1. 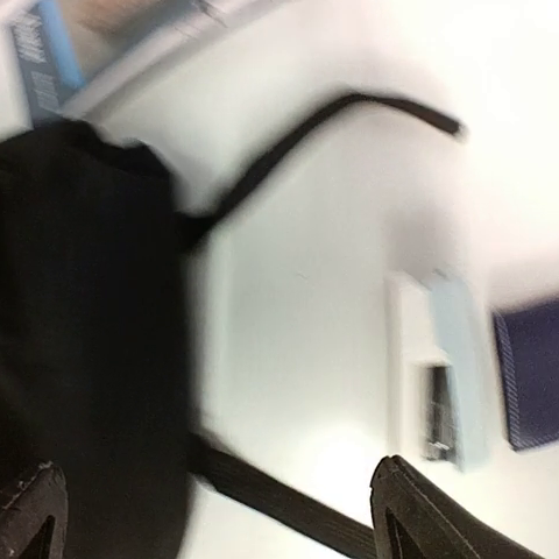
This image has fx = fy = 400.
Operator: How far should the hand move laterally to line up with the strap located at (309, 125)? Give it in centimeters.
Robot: Right by 4.9 centimeters.
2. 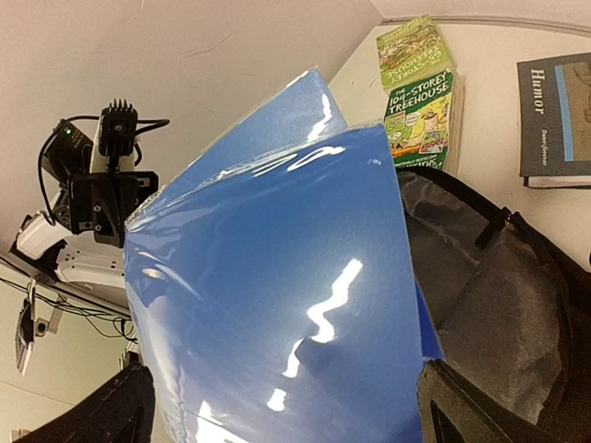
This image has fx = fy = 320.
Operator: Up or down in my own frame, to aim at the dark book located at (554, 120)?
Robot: Up.
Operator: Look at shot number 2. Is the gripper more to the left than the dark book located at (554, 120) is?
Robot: Yep.
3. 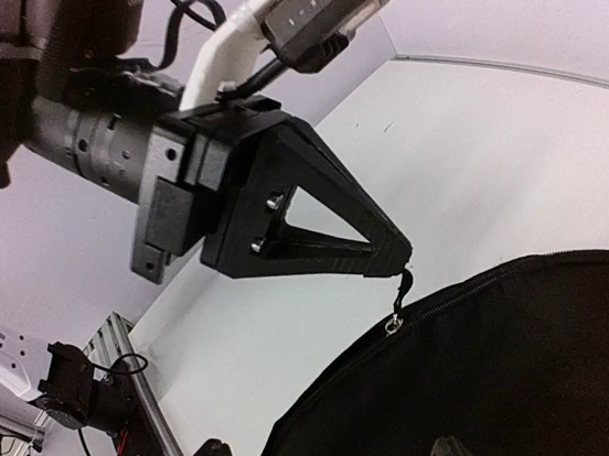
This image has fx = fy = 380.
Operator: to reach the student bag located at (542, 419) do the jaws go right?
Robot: Yep.
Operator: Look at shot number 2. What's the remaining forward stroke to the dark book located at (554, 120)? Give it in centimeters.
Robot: Approx. 21.4 centimeters.
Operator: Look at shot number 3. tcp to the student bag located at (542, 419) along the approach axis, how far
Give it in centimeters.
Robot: Approx. 5.2 centimeters.
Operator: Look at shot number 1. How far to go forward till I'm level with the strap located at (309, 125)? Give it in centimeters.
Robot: Approx. 17.7 centimeters.
